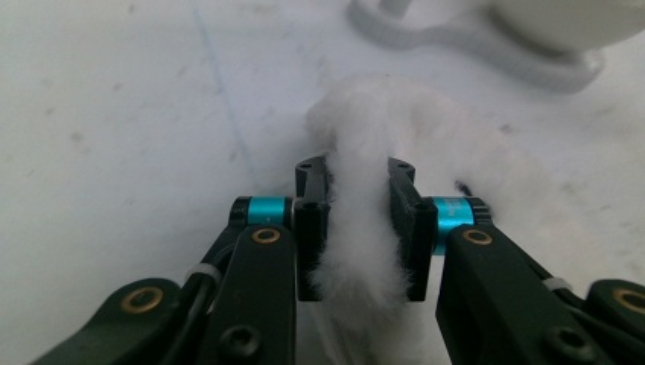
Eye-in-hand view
- Could you work out the distance between the point at (362,181) and the point at (495,280), in millimetres? Tell me briefly.
- 47 millimeters or so.
- Which one is closer to the lens, the point at (122,199) or the point at (113,32), in this image? Tell me briefly.
- The point at (122,199), it seems.
- Distance from the point at (222,215) to the point at (113,32), in millimetres? Tell me briefly.
- Somewhere around 117 millimeters.
- Which one's nearer, the point at (222,215) or the point at (257,63)? Answer in a sentence.
- The point at (222,215) is the nearer one.
- Depth reading at the point at (519,231), in millimetres? Answer in a sentence.
- Its depth is about 169 millimeters.
- what depth is the point at (495,280) at
(in millimetres) Tell me briefly.
- Roughly 60 millimeters.
- Are the camera and the point at (362,181) less than 50 millimeters apart? True or false?
- false
- Measure the point at (257,63) to the point at (519,231), straight line. (in millimetres) Answer in a sentence.
- I'd say 166 millimeters.
